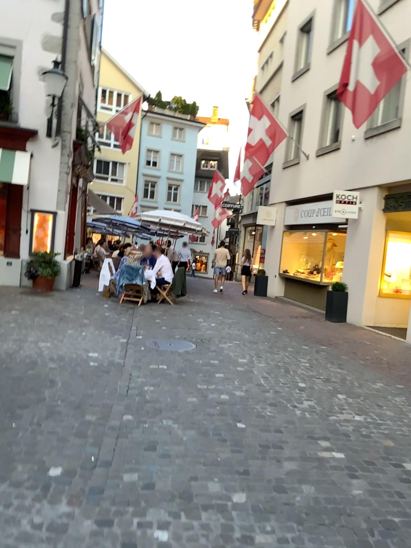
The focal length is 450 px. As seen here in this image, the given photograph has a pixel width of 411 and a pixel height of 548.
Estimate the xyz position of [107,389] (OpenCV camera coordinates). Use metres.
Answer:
(-0.92, 1.15, 4.28)

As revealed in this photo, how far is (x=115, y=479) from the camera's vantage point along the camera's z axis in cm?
272

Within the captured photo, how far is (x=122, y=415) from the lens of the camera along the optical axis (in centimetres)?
373

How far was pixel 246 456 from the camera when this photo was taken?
10.4ft

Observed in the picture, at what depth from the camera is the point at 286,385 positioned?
4922 millimetres

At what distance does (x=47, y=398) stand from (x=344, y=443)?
2.47 m

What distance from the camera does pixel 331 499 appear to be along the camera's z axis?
8.79ft

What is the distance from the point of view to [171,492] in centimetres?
262

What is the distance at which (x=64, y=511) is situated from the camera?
233 centimetres

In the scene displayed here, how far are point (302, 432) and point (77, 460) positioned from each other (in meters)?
1.77

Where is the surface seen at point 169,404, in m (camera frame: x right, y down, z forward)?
(-0.32, 1.23, 4.08)

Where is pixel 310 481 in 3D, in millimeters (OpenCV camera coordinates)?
(666, 1347, 2859)

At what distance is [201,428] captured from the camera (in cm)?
360

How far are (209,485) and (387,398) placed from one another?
278cm

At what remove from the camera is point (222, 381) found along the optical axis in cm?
489
